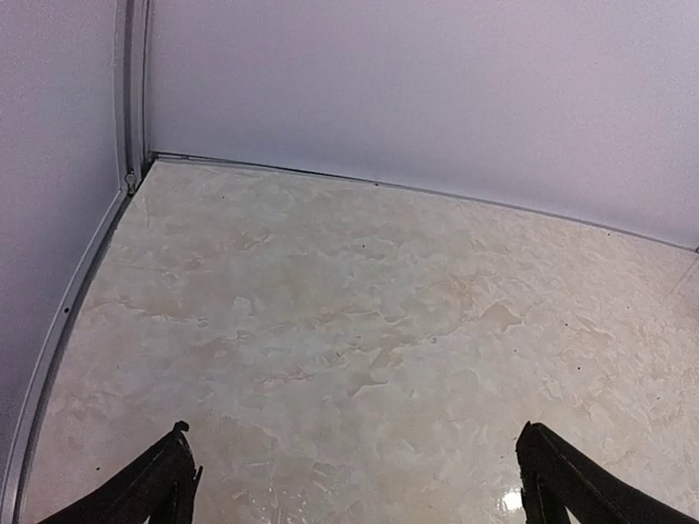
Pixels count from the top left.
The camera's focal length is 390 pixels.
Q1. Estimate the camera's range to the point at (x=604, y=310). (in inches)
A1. 14.3

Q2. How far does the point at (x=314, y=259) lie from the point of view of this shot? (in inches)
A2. 12.6

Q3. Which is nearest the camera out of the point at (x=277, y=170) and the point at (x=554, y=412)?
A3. point at (x=554, y=412)

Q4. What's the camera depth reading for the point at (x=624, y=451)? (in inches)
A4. 8.9

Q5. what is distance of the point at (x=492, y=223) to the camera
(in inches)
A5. 17.4

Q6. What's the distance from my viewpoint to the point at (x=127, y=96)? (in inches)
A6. 12.9

